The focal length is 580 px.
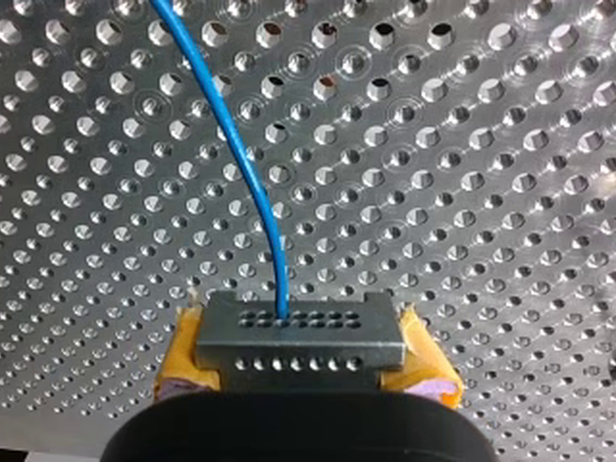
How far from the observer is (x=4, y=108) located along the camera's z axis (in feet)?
0.798

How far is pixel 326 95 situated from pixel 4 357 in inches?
11.19

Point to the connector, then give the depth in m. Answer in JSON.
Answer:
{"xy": [299, 333], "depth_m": 0.115}

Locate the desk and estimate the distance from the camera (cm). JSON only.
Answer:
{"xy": [505, 145], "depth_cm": 23.0}

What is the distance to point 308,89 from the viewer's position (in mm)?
223

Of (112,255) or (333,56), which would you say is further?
(112,255)

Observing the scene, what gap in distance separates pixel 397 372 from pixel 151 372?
0.916 ft

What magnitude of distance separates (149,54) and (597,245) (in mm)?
203

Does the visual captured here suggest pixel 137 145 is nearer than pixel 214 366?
No

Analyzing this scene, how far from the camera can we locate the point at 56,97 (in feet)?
0.779

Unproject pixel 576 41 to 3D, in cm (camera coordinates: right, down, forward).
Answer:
(9.0, -6.4, 20.1)

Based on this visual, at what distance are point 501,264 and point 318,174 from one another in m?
0.096

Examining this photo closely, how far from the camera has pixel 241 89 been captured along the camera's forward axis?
0.226 m

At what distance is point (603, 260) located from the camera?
0.865 feet

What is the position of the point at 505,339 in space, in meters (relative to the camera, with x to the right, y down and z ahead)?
(0.103, 0.057, 0.304)

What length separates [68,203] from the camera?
27.6 cm

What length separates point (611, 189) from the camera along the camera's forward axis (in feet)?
0.780

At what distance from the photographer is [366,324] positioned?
0.119 m

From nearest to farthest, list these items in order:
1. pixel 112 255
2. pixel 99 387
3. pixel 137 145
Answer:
pixel 137 145 < pixel 112 255 < pixel 99 387

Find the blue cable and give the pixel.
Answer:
[253,183]
